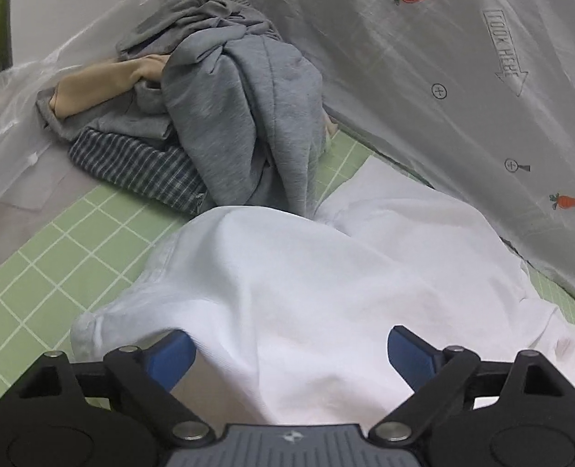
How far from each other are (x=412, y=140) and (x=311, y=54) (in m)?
0.252

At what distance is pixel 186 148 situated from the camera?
1.043 ft

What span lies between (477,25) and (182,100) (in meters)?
0.468

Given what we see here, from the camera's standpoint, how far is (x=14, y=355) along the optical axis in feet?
0.624

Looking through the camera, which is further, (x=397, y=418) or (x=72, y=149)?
(x=72, y=149)

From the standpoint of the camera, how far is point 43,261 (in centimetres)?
25.3

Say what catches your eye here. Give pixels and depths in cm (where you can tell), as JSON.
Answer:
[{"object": "striped garment", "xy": [140, 168], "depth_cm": 32.2}, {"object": "white trousers", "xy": [319, 283]}, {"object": "clear plastic bag", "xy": [7, 136]}]

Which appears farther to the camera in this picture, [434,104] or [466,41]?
[434,104]

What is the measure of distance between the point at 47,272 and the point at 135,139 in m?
0.159

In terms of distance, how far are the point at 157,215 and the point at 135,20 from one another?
404mm

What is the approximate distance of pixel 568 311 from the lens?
521 millimetres

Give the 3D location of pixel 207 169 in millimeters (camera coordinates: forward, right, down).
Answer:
(318, -76, -61)

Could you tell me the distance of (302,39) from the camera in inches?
22.96

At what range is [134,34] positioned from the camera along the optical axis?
37.1cm

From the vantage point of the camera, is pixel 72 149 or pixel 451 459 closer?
pixel 451 459

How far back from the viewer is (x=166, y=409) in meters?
0.065

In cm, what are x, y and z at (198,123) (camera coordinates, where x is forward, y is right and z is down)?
(30.9, -8.4, -10.6)

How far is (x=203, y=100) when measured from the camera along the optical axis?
0.302 metres
